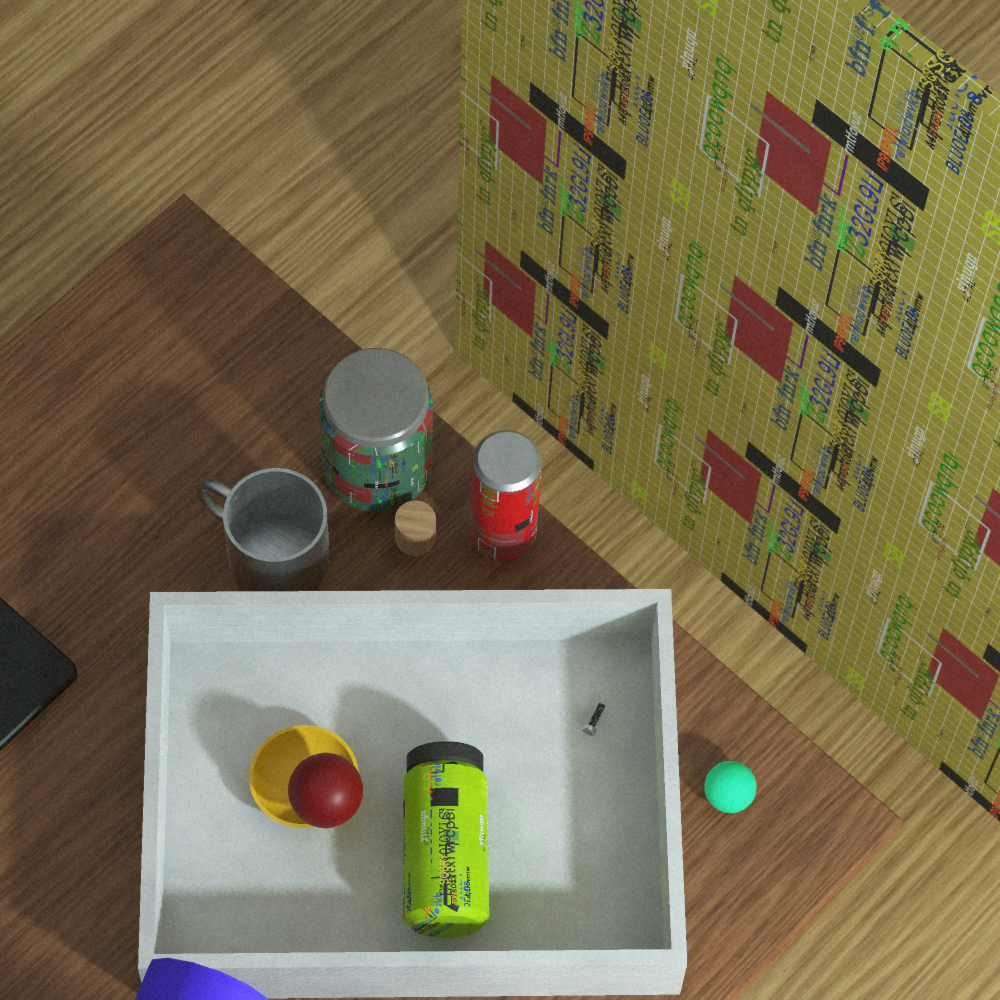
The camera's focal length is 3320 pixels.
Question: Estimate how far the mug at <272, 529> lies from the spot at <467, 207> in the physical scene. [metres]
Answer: My estimate is 0.73m.

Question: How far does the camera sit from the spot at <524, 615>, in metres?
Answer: Close to 2.57m.

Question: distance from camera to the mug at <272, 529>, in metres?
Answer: I'd say 2.65m.

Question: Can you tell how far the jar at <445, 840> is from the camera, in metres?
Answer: It's about 2.47m away.

